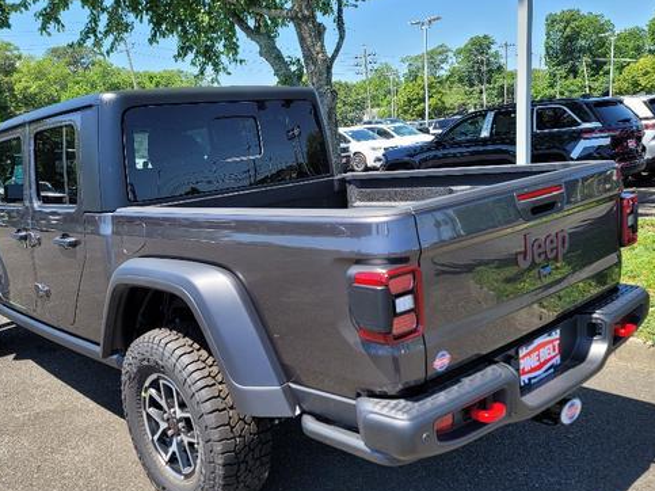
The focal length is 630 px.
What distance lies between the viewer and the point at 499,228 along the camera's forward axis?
2363 mm

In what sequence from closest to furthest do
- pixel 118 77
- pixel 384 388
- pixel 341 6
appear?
1. pixel 384 388
2. pixel 341 6
3. pixel 118 77

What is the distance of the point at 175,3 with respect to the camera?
36.8ft

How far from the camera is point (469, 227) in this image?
224 cm

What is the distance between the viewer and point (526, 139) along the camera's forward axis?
6306 mm

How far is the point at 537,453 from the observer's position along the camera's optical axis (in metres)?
3.27

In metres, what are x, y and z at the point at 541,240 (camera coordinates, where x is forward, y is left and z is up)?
(2.62, -0.87, 0.02)

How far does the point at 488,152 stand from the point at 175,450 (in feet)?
30.7

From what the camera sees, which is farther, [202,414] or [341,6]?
[341,6]

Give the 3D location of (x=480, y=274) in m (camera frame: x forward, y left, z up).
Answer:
(2.33, -0.56, -0.11)

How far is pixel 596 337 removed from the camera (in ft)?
9.47

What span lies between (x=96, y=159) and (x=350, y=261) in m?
1.69

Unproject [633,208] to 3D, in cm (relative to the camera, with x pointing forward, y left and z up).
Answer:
(328, -155, 19)

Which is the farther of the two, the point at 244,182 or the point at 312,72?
the point at 312,72

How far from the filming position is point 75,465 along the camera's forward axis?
3.32 metres

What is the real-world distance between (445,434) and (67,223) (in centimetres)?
234

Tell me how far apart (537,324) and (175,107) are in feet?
6.91

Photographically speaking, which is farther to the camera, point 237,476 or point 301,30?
point 301,30

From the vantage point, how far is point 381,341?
6.76ft

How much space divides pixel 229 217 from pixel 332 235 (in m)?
0.54

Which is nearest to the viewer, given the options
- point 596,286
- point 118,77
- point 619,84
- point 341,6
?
point 596,286

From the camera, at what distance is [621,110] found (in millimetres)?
10528

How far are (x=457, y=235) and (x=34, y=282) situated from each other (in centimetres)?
289
